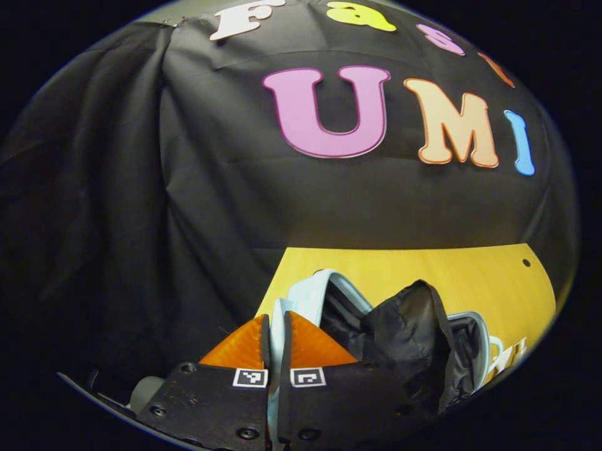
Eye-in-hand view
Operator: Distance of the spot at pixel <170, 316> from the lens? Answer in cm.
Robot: 57.7
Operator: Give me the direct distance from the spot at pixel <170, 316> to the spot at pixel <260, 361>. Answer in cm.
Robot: 76.2
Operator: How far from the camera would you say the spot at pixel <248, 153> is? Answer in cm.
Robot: 52.9
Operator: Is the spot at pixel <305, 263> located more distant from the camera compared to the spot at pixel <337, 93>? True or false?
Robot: True
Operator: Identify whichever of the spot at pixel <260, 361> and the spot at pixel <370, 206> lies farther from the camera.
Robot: spot at pixel <370, 206>
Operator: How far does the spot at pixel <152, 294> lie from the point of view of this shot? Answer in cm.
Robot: 52.4
